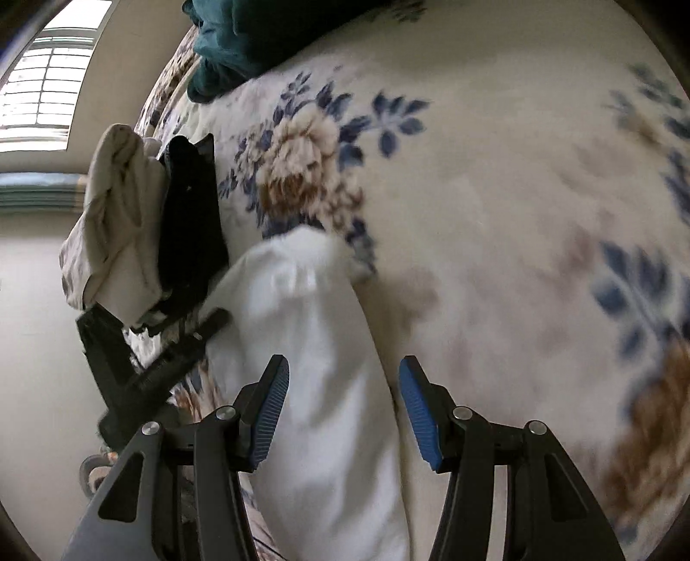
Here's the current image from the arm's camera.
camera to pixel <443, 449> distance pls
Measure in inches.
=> About 2.5 in
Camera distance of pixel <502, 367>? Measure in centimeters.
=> About 12.8 cm
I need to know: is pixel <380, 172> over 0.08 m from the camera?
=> Yes
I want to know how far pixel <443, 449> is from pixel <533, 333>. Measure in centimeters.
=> About 9.8 cm
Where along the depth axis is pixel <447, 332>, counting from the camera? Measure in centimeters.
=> About 14.9 cm
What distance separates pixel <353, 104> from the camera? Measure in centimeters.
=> About 18.6 cm
